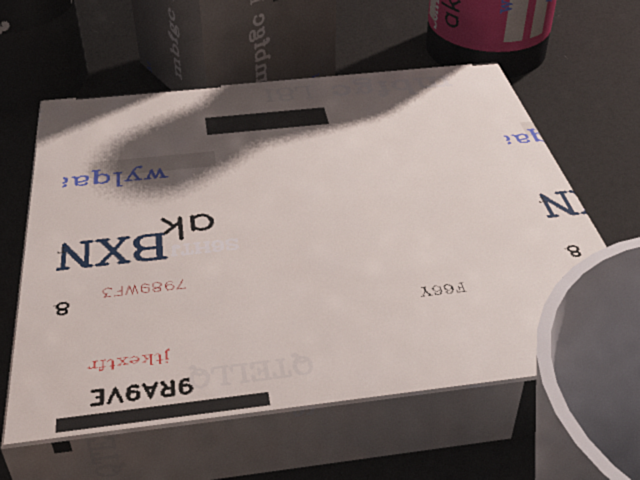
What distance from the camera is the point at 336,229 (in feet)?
1.03

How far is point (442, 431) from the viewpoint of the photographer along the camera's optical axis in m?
0.28

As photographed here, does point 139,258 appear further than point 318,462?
Yes

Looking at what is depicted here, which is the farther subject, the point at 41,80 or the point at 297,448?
the point at 41,80

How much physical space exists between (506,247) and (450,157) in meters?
0.05

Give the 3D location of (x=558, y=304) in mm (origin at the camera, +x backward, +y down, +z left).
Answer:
(-207, 15, -54)

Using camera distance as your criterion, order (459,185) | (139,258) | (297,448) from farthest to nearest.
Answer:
(459,185), (139,258), (297,448)

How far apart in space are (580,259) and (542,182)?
1.64 inches

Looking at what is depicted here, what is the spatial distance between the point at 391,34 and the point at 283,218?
19.1cm

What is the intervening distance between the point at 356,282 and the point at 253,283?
3.3cm

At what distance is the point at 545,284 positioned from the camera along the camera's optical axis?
295 mm

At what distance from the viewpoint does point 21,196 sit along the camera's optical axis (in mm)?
375

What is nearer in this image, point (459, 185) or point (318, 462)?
point (318, 462)

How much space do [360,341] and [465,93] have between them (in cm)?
14.6

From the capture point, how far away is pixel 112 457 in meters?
0.26

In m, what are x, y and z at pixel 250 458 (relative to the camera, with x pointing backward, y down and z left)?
(-0.270, 0.064, 0.020)

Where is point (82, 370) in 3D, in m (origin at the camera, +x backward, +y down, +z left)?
(-0.268, 0.038, 0.069)

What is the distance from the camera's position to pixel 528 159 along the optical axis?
1.135ft

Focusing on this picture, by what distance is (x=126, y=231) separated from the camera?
1.031ft

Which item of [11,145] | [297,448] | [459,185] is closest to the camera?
[297,448]

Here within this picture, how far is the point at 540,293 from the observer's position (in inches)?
11.51

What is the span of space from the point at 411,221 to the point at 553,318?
0.12 meters

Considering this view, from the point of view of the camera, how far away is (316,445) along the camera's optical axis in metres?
0.27
